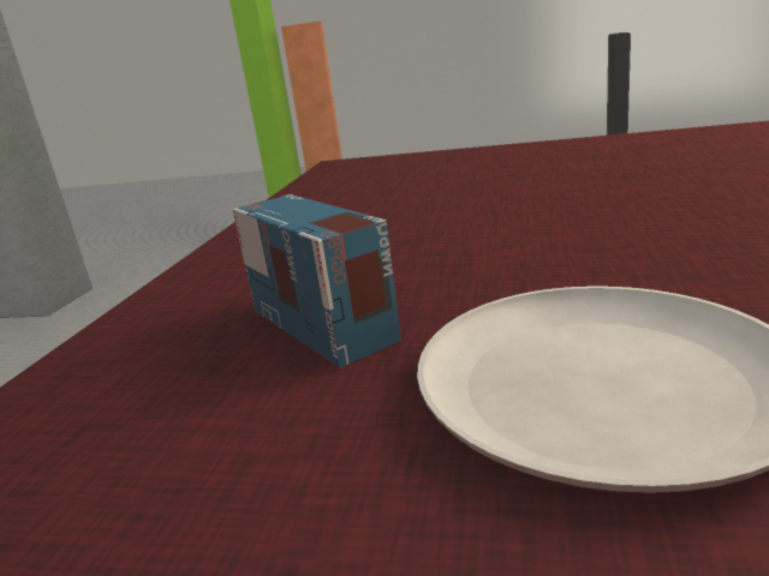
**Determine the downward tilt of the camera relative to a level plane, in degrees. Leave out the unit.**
22

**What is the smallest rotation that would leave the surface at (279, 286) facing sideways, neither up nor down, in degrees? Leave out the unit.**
0

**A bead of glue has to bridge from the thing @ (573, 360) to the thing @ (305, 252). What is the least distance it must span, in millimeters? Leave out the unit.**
30

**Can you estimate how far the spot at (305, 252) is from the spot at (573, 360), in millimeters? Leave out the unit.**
151

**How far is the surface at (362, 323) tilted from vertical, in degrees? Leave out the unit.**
0

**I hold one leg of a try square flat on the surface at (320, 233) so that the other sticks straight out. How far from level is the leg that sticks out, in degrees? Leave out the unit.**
89

